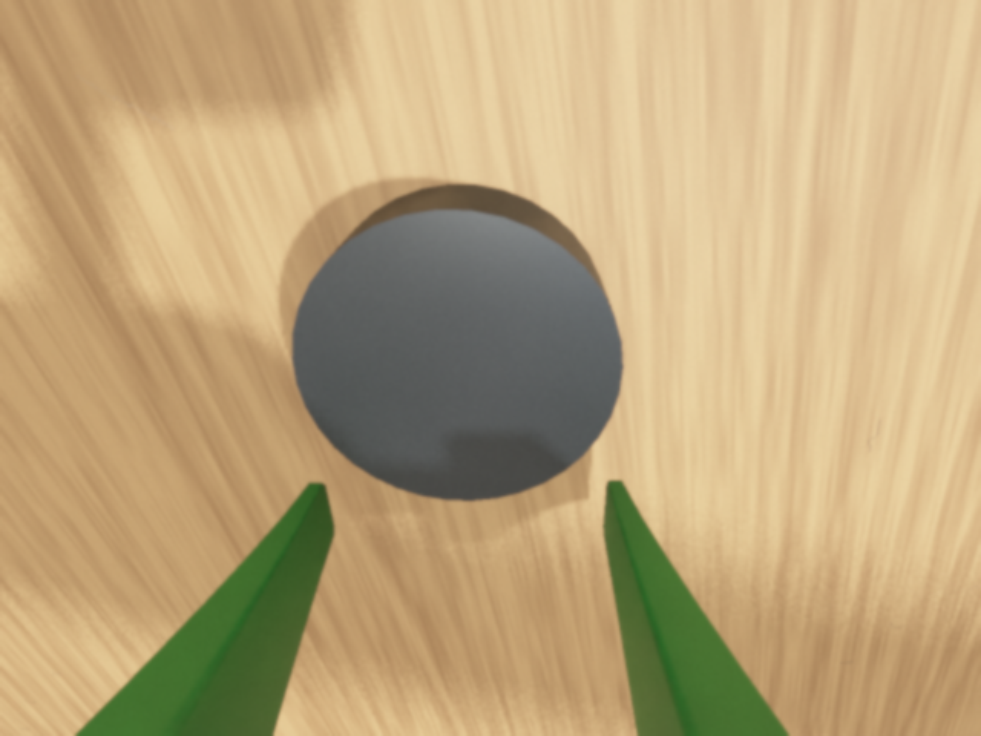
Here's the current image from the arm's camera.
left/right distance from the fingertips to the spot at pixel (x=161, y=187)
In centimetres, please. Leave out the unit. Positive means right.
-5.1
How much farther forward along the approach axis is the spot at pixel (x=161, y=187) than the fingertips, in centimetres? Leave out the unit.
0.9
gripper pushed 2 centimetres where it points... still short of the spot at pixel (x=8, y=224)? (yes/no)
No.
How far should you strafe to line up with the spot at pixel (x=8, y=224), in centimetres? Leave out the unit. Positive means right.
-8.0
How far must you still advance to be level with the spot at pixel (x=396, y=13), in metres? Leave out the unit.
0.008
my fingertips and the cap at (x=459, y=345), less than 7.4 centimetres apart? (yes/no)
Yes.
